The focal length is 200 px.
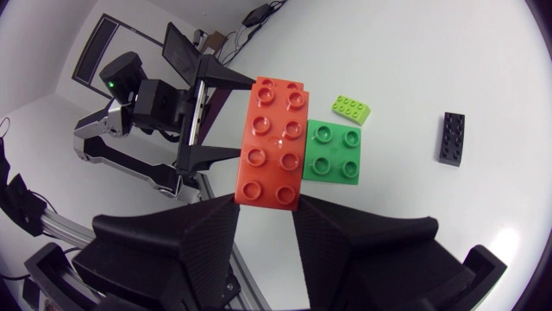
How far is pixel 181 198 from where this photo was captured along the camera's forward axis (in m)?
0.52

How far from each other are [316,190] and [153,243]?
11.70 inches

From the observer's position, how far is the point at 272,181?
3.69 inches

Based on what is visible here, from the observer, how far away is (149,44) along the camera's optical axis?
6.370ft

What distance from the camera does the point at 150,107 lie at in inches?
7.66

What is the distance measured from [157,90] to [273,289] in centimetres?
35.4

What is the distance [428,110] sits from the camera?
207mm

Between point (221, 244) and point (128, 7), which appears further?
point (128, 7)

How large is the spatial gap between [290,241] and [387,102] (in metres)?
0.28

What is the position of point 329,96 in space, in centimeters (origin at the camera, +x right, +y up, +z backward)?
(11.9, 9.7, -36.8)

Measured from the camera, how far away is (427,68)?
0.722ft

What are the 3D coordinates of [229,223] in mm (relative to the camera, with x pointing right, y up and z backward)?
(-19, -38, -89)

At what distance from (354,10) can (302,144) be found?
0.52 metres

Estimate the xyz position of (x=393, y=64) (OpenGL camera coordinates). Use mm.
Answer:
(220, 143, -274)

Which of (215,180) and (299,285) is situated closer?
(299,285)

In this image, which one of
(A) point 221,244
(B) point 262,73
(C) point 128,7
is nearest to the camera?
(A) point 221,244

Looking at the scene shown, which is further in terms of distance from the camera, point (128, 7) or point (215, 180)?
point (128, 7)

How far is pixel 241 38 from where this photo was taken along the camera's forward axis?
1114 millimetres

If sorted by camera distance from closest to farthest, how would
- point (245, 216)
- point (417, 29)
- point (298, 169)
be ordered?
point (298, 169)
point (417, 29)
point (245, 216)

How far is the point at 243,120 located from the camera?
0.60 metres

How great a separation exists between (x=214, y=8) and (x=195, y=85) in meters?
1.72

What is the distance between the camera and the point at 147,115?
197mm

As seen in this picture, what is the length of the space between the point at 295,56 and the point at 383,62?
0.29 meters
